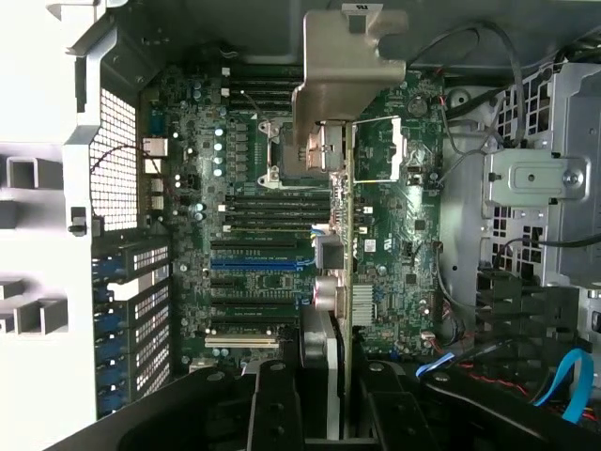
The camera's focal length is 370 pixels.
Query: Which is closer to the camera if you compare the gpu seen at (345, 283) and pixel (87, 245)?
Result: Looks like the gpu seen at (345, 283).
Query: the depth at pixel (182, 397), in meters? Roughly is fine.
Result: The depth is 0.09 m.
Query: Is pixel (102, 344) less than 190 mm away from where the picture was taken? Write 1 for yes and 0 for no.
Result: 0
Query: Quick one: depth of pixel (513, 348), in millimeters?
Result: Roughly 331 mm from the viewpoint.
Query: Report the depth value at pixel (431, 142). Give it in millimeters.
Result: Its depth is about 390 mm.
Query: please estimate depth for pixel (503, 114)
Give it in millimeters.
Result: 387 mm, roughly.
